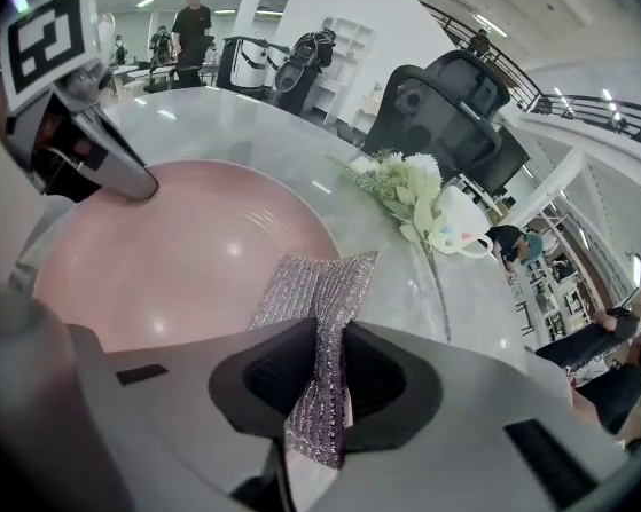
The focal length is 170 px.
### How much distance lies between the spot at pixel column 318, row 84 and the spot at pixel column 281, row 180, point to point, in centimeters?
343.1

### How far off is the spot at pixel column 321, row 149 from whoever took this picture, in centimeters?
32.6

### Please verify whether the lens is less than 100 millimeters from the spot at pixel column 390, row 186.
no

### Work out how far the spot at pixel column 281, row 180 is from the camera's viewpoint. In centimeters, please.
22.9

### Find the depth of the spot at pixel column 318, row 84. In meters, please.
2.163

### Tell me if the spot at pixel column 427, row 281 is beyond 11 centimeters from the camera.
yes

